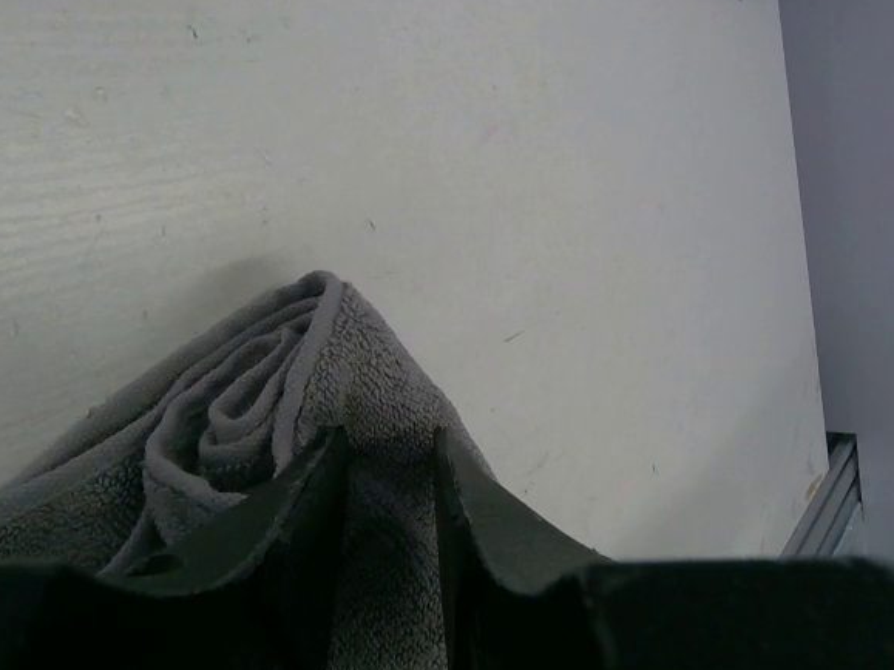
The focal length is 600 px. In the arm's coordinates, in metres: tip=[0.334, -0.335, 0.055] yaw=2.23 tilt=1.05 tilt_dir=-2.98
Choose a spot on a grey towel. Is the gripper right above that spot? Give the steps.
Grey towel: pixel (216, 420)
Where the gripper would land: (390, 436)
Gap right in the picture: about -0.036 m
Gap up in the picture: about 0.004 m
Picture right, in the arm's axes = (cos(yaw), sin(yaw)) = (cos(2.23), sin(2.23)) = (-0.612, 0.790)
Picture up, in the arm's axes = (-sin(yaw), cos(yaw)) = (-0.790, -0.612)
Move = gap right * picture right + gap up * picture up = -0.036 * (-0.612, 0.790) + 0.004 * (-0.790, -0.612) = (0.019, -0.031) m
New position = tip + move = (0.334, -0.335) + (0.019, -0.031) = (0.353, -0.366) m
Distance to move = sqrt(0.019^2 + (-0.031)^2) = 0.036 m
Lined up (within 0.02 m)? 0.036 >= 0.02, so no
